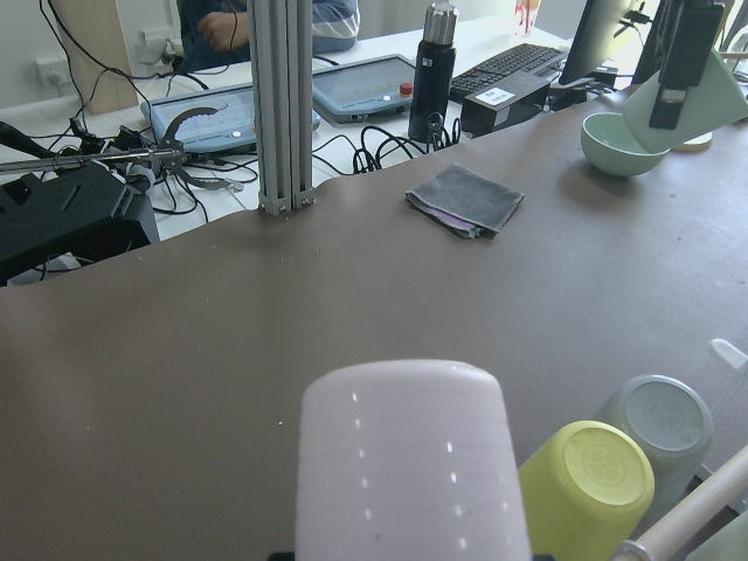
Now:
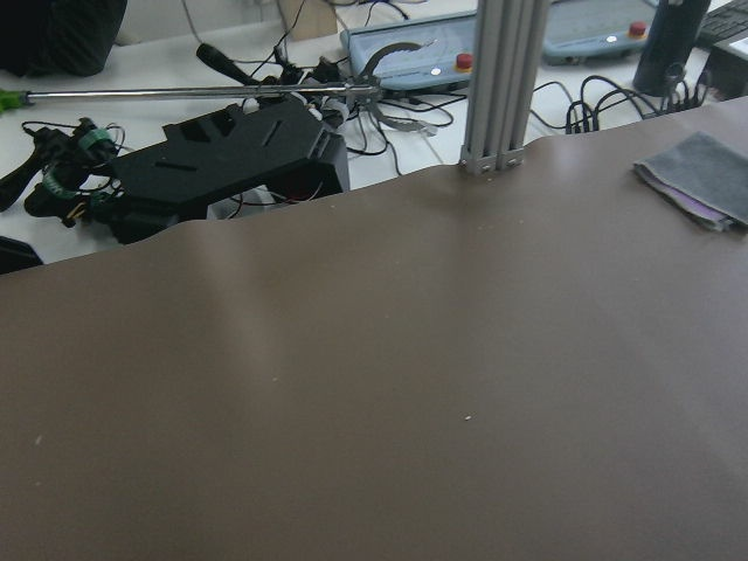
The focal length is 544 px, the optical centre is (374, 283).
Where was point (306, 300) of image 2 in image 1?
[120, 346]
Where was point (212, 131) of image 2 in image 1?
[5, 201]
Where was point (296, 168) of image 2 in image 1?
[99, 228]
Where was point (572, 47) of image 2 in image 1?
[355, 106]
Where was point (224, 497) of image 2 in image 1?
[48, 541]
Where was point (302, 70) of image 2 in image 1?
[103, 140]
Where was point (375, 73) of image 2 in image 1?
[177, 137]
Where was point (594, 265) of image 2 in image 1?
[380, 277]
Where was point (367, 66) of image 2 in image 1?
[168, 131]
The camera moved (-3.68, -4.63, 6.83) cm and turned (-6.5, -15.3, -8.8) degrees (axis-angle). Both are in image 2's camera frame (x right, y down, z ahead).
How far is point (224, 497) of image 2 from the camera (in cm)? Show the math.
Match in image 1: (48, 541)
Lens distortion: small
With the camera's turn undone = (48, 541) rotated by (6.5, 15.3, 8.8) degrees = (205, 411)
Disparity in y = 411 − 497 = -86 px
Pixels from centre = 411 − 283 = 128 px
Depth = (focal length × move down − pixels from centre × move ahead) / disparity = (544 × (-4.63) − 128 × 6.83) / (-86) = (-2518.72 − 874.24) / (-86) = -3392.96 / (-86) = 39.5 cm
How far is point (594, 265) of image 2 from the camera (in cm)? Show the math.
Match in image 1: (380, 277)
Lens distortion: small
With the camera's turn undone = (380, 277) rotated by (6.5, 15.3, 8.8) degrees = (535, 226)
Disparity in x = 535 − 594 = -59 px
Pixels from centre = 535 − 374 = 161 px
Depth = (focal length × move right − pixels from centre × move ahead) / disparity = (544 × (-3.68) − 161 × 6.83) / (-59) = (-2001.92 − 1099.63) / (-59) = -3101.55 / (-59) = 52.6 cm
